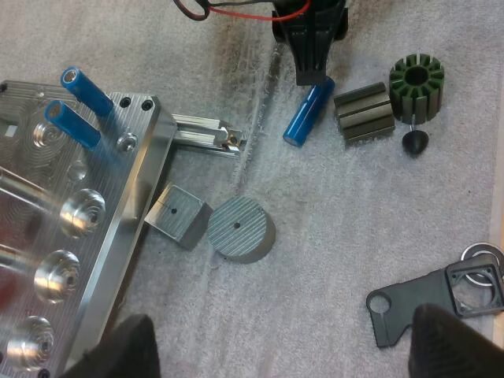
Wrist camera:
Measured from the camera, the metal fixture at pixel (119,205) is 38.2cm away.
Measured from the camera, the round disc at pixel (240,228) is 37.7cm away.
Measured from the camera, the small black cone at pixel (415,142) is 37.7cm away.
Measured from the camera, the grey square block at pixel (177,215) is 39.6cm away.
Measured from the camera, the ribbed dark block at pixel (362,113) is 37.7cm away.
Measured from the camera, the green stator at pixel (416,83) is 37.2cm away.
